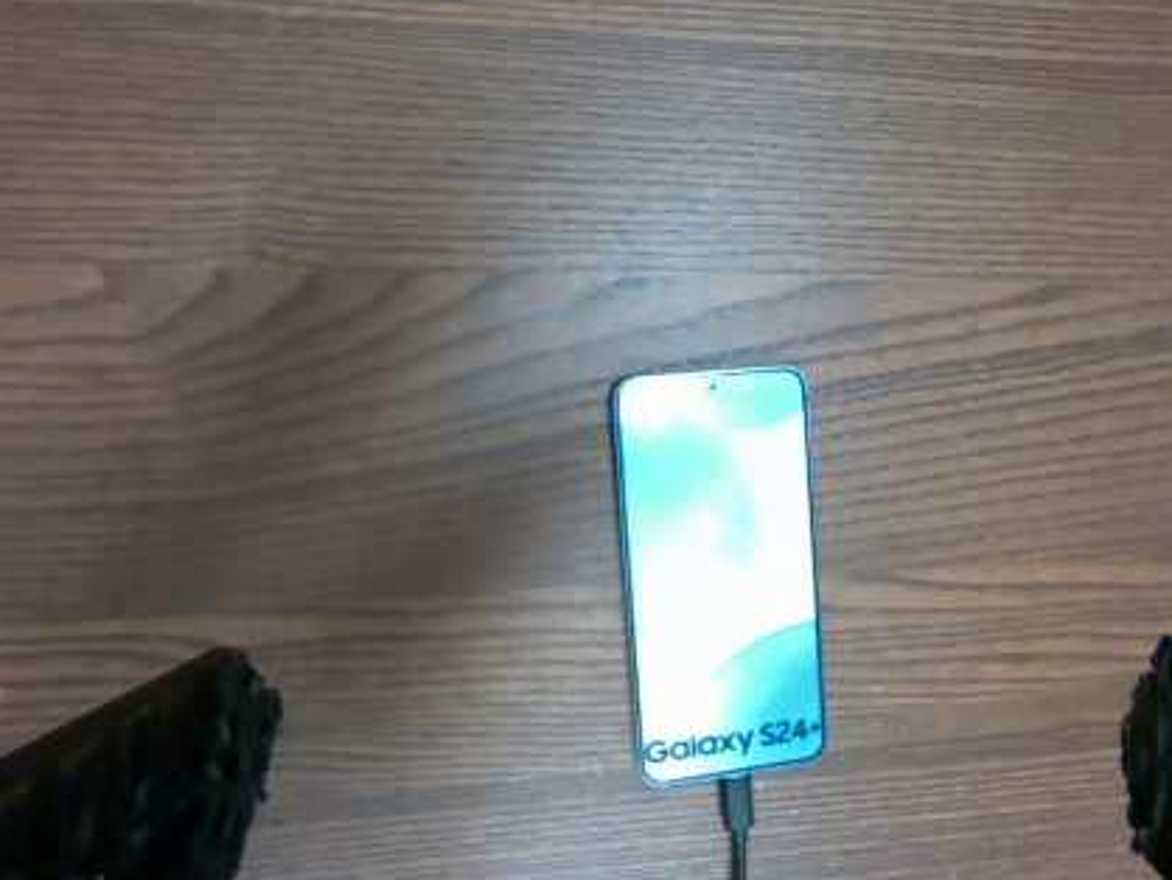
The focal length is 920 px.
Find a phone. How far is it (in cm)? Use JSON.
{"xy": [713, 424], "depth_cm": 34.8}
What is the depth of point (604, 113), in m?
0.344
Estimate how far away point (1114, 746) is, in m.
0.402
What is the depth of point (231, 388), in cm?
31.9
